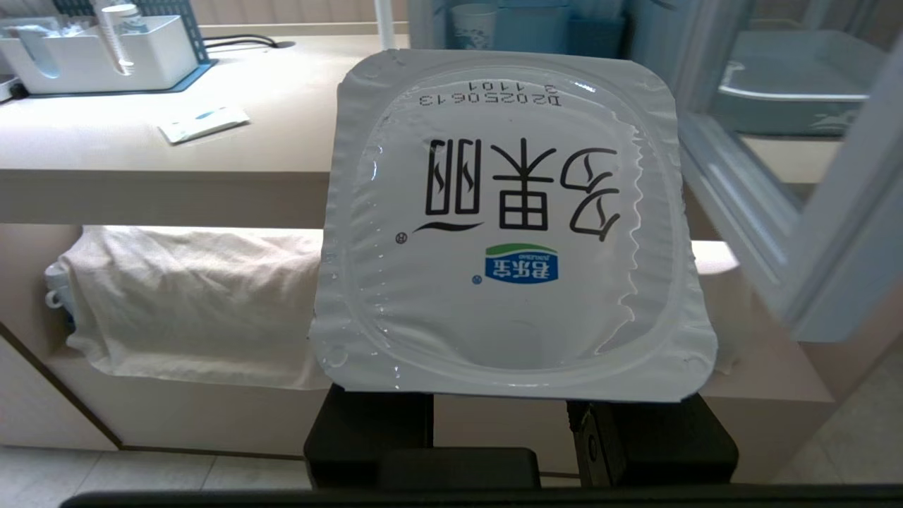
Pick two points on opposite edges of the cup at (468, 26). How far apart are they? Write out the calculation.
True size ≈ 6.4 cm
Opposite edges: (453, 26), (494, 26)
Size in pixels = 494 - 453 = 41 px
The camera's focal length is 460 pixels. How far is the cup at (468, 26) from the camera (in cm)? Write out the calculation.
Distance from the camera = focal length · true size / size in pixels = 460 · 6.4 / 41 = 71.8 cm
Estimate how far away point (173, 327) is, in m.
1.000
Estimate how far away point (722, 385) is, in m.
0.903
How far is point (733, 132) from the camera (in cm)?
50.8
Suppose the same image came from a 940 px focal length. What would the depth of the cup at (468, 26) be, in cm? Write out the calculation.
Distance from the camera = focal length · true size / size in pixels = 940 · 6.4 / 41 = 146.7 cm
